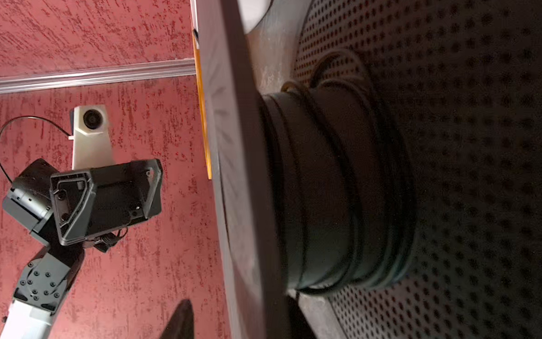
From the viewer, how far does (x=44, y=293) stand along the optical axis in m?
0.376

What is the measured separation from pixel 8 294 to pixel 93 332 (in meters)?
0.244

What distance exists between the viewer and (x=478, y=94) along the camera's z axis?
3.38 inches

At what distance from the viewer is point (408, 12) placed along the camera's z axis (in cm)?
10.5

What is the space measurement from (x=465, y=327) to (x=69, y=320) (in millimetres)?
948

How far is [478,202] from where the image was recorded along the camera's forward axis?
9.2cm

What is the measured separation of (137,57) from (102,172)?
63.3 centimetres

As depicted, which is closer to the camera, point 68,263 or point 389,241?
point 389,241

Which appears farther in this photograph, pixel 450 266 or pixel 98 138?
pixel 98 138

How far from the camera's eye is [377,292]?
0.498 feet

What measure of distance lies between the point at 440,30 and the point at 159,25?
754 mm

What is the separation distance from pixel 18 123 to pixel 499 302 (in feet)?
3.513

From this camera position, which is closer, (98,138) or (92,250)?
(98,138)

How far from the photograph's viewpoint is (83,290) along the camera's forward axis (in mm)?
792

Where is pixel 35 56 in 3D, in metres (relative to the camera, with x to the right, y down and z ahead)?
(-0.621, -0.276, 0.719)

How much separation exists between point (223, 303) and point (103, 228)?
0.612 meters

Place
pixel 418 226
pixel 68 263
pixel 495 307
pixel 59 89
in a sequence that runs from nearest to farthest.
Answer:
1. pixel 495 307
2. pixel 418 226
3. pixel 68 263
4. pixel 59 89

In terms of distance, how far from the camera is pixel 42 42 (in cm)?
67.1

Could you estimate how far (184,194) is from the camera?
0.875 m

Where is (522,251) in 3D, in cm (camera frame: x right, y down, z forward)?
(5.8, 1.7, 8.3)

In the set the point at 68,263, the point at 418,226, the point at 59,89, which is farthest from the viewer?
the point at 59,89

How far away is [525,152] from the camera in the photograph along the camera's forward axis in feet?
0.254

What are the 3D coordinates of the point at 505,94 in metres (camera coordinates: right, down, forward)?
(0.054, -0.017, 0.079)
